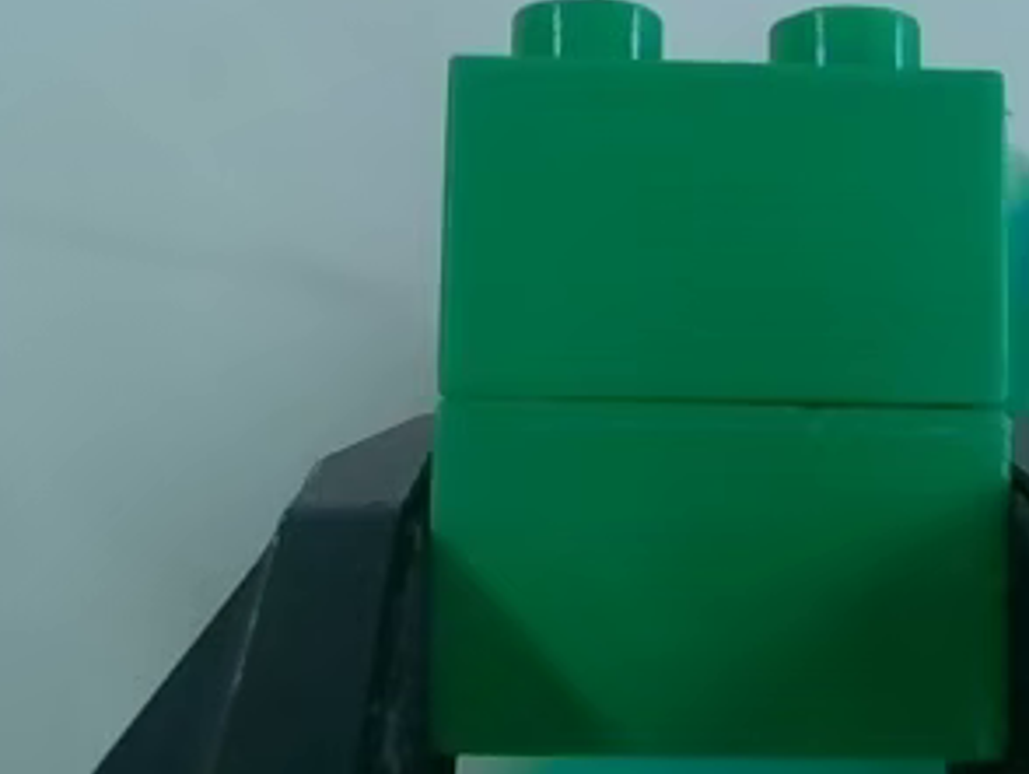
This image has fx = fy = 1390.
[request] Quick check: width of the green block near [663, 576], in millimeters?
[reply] 20 mm
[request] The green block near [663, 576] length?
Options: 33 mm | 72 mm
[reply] 33 mm
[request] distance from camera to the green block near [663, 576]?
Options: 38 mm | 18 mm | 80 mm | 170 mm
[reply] 80 mm
